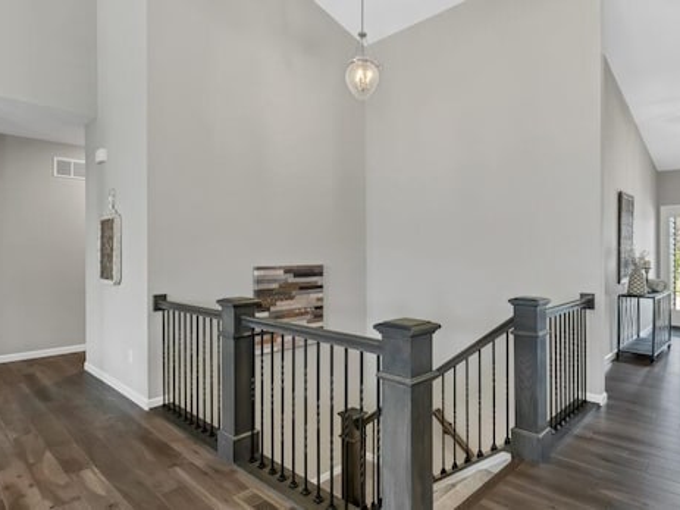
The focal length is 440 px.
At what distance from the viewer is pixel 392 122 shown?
549 centimetres

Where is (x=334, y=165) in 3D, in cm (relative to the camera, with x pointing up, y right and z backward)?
(110, -6, -543)

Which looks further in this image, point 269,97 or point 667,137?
point 667,137

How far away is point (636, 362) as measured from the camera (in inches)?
194

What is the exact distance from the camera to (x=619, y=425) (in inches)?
128

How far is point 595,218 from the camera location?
3.66 meters

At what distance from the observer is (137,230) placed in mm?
4019

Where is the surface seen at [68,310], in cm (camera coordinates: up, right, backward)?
(-72, -350, -596)

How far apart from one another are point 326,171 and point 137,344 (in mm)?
2761

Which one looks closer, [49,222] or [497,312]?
[497,312]

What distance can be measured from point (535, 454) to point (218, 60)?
428 cm

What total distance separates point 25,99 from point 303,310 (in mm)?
3337

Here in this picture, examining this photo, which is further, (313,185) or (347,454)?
(313,185)

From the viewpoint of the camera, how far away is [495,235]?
443 cm

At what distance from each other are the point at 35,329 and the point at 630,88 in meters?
7.61

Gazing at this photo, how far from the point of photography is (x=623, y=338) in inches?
208

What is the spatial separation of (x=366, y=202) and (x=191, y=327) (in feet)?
9.25

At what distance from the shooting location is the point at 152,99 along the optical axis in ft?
12.8

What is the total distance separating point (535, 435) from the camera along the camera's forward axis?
2.81 metres

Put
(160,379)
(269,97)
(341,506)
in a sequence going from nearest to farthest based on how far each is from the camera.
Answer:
(341,506)
(160,379)
(269,97)

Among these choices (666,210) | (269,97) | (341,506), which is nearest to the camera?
(341,506)

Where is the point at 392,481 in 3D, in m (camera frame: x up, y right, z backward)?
(-1.02, 0.24, -1.99)

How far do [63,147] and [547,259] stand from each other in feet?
19.7
